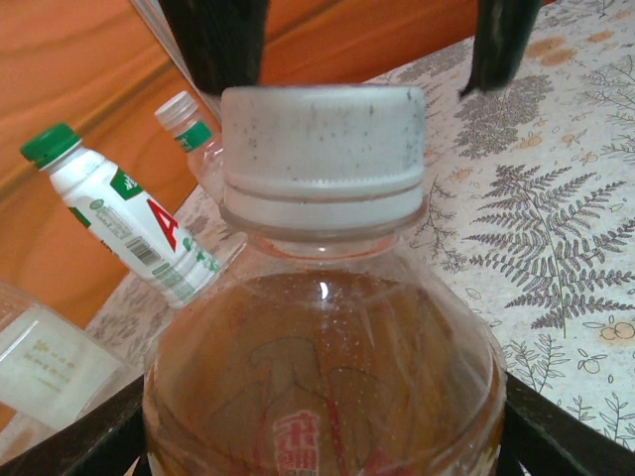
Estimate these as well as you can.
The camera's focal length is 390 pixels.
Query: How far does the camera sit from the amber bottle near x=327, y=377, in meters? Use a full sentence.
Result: The depth of the amber bottle near x=327, y=377 is 0.059 meters.
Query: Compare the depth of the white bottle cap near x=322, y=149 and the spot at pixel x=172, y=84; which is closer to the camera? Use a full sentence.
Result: In the comparison between the white bottle cap near x=322, y=149 and the spot at pixel x=172, y=84, the closer to the camera is the white bottle cap near x=322, y=149.
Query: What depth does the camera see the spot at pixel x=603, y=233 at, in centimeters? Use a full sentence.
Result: The estimated depth of the spot at pixel x=603, y=233 from the camera is 22.2 centimeters.
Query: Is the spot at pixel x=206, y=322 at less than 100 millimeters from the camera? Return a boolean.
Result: True
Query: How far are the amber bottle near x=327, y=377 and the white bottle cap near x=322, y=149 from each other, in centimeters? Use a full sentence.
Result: The 3D distance between the amber bottle near x=327, y=377 and the white bottle cap near x=322, y=149 comes to 3.5 centimeters.
